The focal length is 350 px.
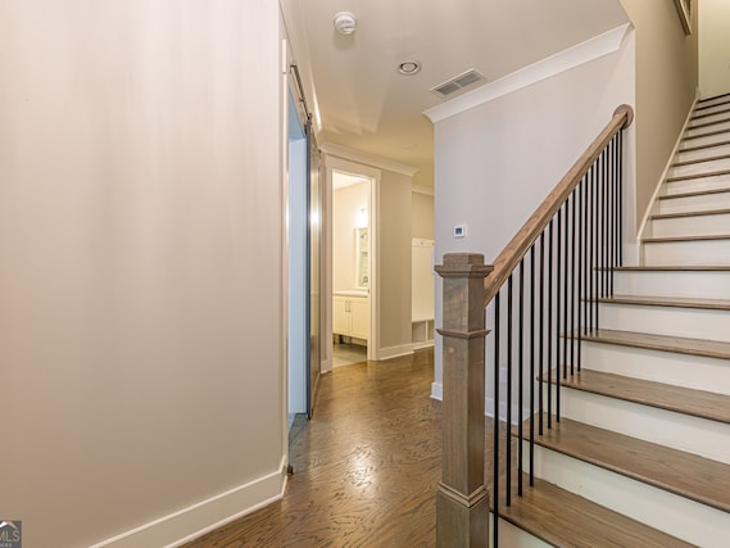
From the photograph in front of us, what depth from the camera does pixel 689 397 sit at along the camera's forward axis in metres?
1.48

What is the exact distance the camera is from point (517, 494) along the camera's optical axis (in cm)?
140

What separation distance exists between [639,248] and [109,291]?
9.79ft

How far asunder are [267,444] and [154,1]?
205cm

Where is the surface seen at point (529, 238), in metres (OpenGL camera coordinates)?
(0.62, 0.14, -1.37)

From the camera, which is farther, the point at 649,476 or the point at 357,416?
the point at 357,416

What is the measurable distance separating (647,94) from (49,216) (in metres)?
3.47

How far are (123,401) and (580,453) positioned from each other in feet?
5.82

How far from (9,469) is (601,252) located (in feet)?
9.83

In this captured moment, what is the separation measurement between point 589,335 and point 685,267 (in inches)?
27.9

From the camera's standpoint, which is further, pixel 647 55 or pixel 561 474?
pixel 647 55

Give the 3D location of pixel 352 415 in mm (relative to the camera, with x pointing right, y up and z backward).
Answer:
(-113, -1165, -2922)

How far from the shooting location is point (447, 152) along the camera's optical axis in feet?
10.8

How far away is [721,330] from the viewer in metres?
1.73

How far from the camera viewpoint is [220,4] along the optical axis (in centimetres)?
162

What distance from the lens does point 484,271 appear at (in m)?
1.14

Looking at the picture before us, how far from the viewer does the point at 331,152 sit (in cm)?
413

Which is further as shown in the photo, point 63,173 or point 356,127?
point 356,127

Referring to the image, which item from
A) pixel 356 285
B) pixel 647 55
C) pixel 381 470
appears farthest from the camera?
pixel 356 285

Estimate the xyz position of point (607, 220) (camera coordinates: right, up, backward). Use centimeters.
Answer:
(151, 34, -229)

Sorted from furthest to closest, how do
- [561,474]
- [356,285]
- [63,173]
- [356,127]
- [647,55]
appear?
[356,285], [356,127], [647,55], [561,474], [63,173]

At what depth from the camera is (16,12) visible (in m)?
1.09

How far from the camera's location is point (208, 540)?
1.50 m
